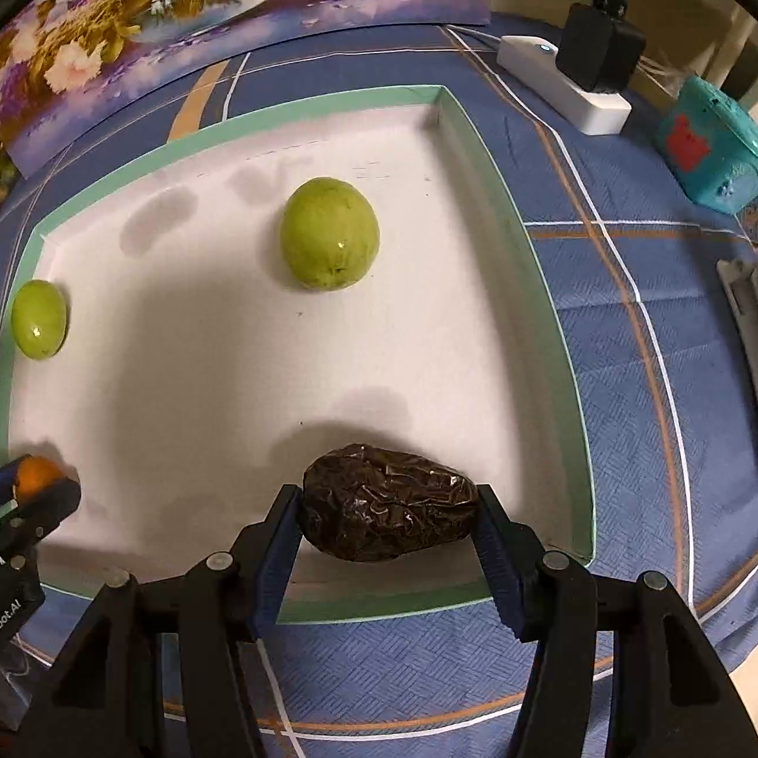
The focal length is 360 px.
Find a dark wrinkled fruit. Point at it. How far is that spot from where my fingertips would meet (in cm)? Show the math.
Where the fingertips would meet: pixel (386, 498), depth ≈ 12.9 cm
Dark wrinkled fruit: pixel (388, 503), depth ≈ 10.1 cm
Forward = object depth − fingertip depth = 10.1 − 12.9 = -2.8 cm
Right of the fingertips ≈ 0.0 cm
Down from the fingertips ≈ -0.7 cm
Distance = √(forward² + right² + down²) = √((-2.8)² + 0.0² + (-0.7)²) = 2.9 cm
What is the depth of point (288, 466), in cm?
13.2
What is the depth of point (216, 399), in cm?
13.8
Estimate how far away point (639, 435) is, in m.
0.128
